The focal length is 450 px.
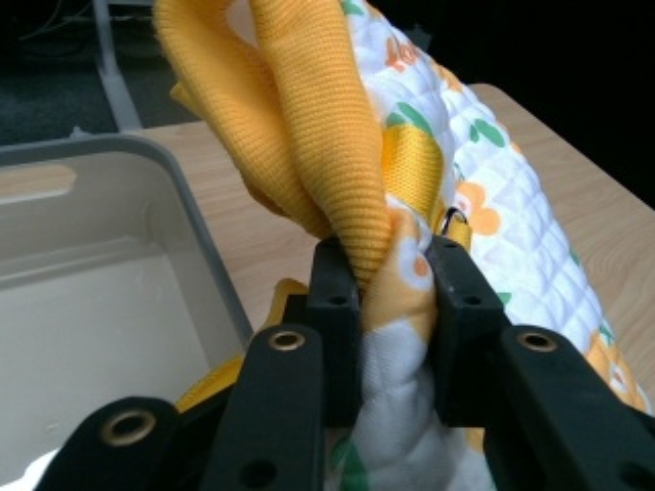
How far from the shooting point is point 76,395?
25.8cm

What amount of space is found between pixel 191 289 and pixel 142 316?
4.4 cm

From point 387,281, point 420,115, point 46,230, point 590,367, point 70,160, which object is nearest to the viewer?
point 590,367

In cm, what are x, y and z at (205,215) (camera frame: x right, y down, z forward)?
(-10.0, -2.4, 36.9)

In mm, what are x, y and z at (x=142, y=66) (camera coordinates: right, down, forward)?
(-653, -633, 1583)

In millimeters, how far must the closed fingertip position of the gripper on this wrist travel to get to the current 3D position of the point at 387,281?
29

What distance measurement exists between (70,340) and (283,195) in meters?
0.24

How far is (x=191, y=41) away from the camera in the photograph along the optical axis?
3.73 inches

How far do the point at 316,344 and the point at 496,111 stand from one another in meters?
0.61

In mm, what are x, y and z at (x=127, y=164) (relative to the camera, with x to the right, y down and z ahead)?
(-127, -52, 286)

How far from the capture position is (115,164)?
0.28m

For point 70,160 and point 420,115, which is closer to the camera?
point 420,115

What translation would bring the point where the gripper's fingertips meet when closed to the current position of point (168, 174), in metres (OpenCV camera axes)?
(-0.111, -0.051, 0.164)

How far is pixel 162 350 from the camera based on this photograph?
0.29 m

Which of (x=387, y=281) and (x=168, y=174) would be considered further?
(x=168, y=174)

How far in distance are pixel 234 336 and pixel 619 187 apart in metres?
0.53

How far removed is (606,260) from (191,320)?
0.40m

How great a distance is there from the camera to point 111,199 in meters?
0.30

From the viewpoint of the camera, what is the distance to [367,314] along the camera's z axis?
3.32 inches

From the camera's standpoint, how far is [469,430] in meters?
0.09

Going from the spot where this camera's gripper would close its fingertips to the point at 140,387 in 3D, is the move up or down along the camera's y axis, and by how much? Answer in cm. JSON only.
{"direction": "down", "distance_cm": 7.7}

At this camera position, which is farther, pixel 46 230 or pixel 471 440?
pixel 46 230

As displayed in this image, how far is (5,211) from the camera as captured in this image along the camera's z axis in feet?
0.90

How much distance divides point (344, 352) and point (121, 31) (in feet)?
6.46

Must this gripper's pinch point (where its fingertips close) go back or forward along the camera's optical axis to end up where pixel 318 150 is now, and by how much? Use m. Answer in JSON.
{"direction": "back", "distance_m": 0.025}

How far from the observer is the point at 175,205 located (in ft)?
0.92

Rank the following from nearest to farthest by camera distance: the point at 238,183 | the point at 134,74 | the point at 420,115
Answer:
the point at 420,115 → the point at 238,183 → the point at 134,74
